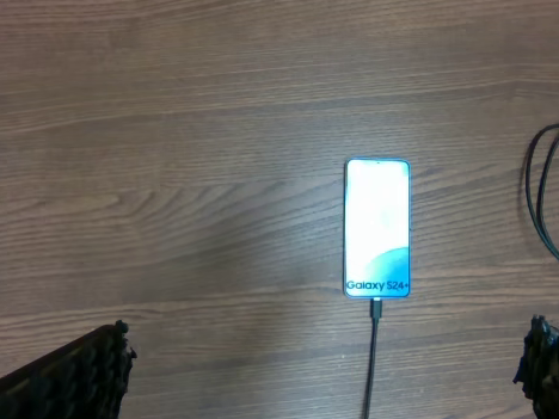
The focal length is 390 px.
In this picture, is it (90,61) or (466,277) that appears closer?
(466,277)

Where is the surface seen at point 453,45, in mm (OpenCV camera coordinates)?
(217, -204, 465)

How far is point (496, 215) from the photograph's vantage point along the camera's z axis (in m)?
0.443

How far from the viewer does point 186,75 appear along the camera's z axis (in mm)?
467

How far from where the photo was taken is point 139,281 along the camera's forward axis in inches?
17.43

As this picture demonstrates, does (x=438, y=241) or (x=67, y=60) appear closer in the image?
(x=438, y=241)

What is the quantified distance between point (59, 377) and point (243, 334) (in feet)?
1.235

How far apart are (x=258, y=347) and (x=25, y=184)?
31.7 cm

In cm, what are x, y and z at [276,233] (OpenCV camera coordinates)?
(-0.2, 2.7, 44.5)

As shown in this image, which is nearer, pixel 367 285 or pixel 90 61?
pixel 367 285

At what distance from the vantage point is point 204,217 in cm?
44.9

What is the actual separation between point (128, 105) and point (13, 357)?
0.300m

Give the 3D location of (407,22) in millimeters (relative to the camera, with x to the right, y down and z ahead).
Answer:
(160, -234, 470)

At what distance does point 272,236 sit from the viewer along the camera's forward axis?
0.445 m

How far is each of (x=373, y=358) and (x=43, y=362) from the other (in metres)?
0.406

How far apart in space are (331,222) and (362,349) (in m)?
0.147

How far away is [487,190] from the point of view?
0.446m

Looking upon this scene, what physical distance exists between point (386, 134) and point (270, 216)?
16.9cm

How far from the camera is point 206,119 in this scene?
0.461m

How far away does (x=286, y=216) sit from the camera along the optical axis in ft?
1.467

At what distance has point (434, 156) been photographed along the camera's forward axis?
45.1cm
